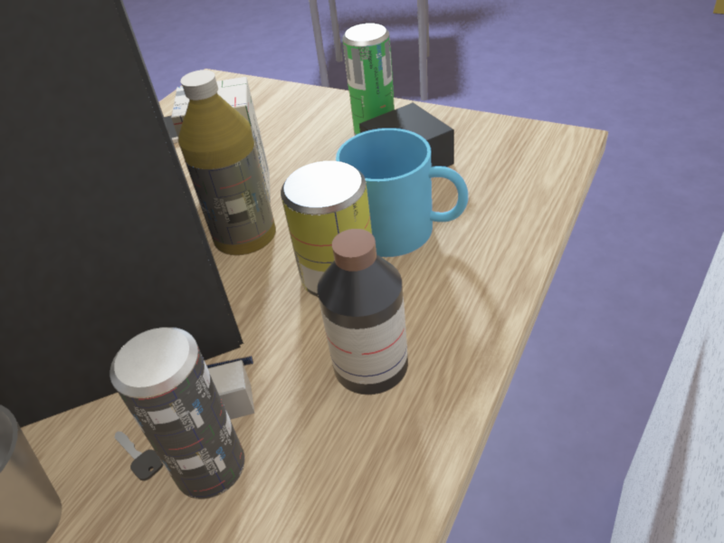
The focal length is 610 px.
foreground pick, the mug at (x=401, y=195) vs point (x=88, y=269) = point (x=88, y=269)
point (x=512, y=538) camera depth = 45.0 inches
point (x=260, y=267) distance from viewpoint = 24.4 inches
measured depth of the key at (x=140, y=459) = 18.4 inches
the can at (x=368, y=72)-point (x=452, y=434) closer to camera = point (x=452, y=434)
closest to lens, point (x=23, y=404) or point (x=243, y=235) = point (x=23, y=404)
